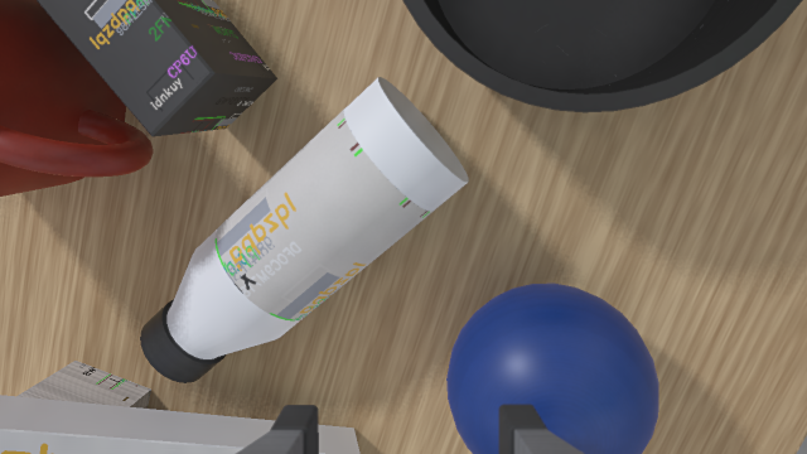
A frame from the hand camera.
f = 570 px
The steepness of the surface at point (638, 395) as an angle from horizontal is 50°.
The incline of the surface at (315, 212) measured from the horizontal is 5°.
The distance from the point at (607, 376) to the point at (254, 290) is 11.1 cm.
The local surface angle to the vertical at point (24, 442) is 66°.
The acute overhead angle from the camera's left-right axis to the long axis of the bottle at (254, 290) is 41°.
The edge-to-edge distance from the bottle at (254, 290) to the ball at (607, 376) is 3.5 cm.
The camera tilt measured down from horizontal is 74°.
